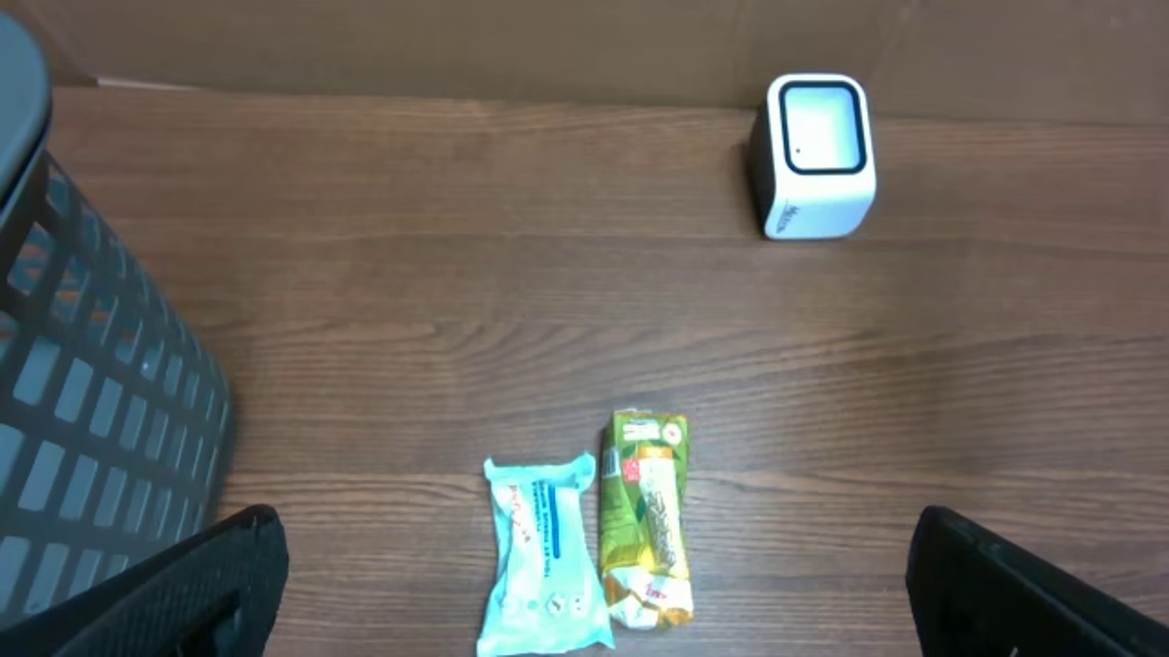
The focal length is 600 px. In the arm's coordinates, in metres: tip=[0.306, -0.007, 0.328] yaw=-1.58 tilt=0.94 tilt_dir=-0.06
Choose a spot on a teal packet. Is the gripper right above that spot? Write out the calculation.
Teal packet: pixel (545, 619)
Spot straight below the gripper: (545, 612)
Gap right in the image: about 0.000 m
Gap up in the image: about -0.004 m
Image right, in the arm's axes = (cos(yaw), sin(yaw)) = (cos(-1.58), sin(-1.58)) = (-0.009, -1.000)
Image up, in the arm's axes = (-sin(yaw), cos(yaw)) = (1.000, -0.009)
Move = gap right * image right + gap up * image up = 0.000 * (-0.009, -1.000) + (-0.004) * (1.000, -0.009) = (-0.004, 0.000) m
New position = tip + move = (0.306, -0.007) + (-0.004, 0.000) = (0.302, -0.007) m
Distance to move = sqrt((-0.004)^2 + 0.000^2) = 0.004 m
Lined up (within 0.02 m)? 0.004 < 0.02, so yes
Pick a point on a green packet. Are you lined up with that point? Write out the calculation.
Green packet: pixel (647, 437)
Spot straight below the gripper: (545, 612)
Gap right in the image: about 0.063 m
Gap up in the image: about 0.108 m
Image right, in the arm's axes = (cos(yaw), sin(yaw)) = (cos(-1.58), sin(-1.58)) = (-0.009, -1.000)
Image up, in the arm's axes = (-sin(yaw), cos(yaw)) = (1.000, -0.009)
Move = gap right * image right + gap up * image up = 0.063 * (-0.009, -1.000) + 0.108 * (1.000, -0.009) = (0.107, -0.064) m
New position = tip + move = (0.306, -0.007) + (0.107, -0.064) = (0.413, -0.071) m
Distance to move = sqrt(0.107^2 + (-0.064)^2) = 0.125 m
Lined up (within 0.02 m)? 0.125 >= 0.02, so no
